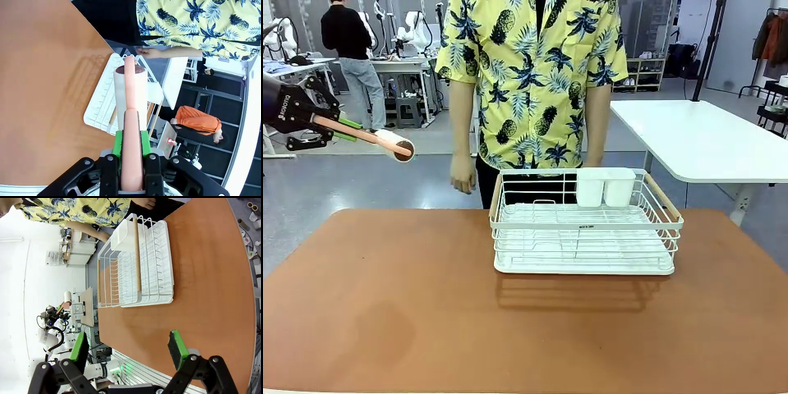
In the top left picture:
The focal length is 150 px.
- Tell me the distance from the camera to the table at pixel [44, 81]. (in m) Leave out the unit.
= 0.37
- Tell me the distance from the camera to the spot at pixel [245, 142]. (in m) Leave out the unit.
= 3.35
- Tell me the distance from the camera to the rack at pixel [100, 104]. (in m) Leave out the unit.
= 0.55
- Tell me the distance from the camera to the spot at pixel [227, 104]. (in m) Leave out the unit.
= 4.27
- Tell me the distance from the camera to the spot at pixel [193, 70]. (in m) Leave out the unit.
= 4.09
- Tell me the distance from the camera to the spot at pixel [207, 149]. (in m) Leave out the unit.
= 4.14
